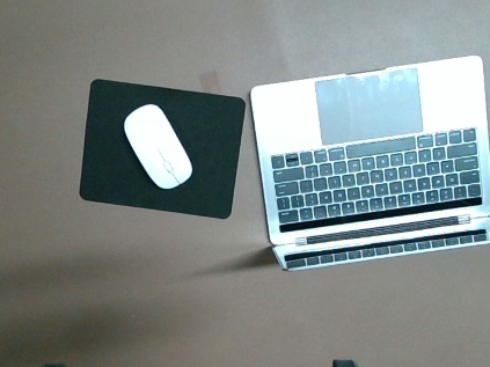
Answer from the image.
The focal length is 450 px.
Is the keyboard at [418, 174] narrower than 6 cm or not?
Nope.
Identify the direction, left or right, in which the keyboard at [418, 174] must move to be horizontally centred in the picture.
Left.
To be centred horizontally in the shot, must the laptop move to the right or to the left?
Left.
